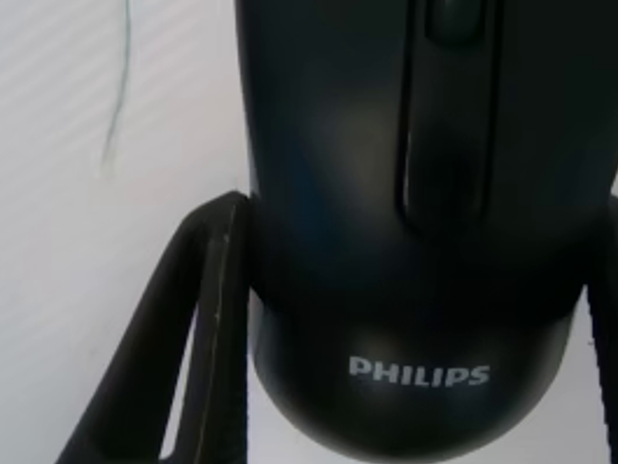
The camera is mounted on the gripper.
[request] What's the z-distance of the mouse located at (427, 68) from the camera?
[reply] Around 0.092 m
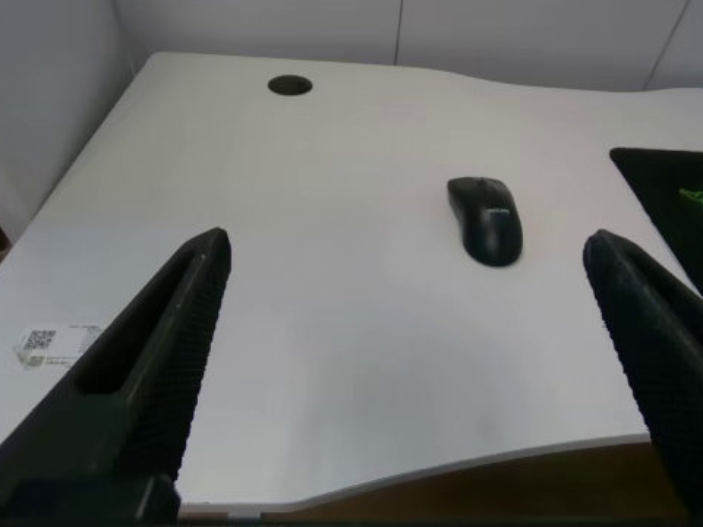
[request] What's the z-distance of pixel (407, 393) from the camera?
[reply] Around 0.325 m
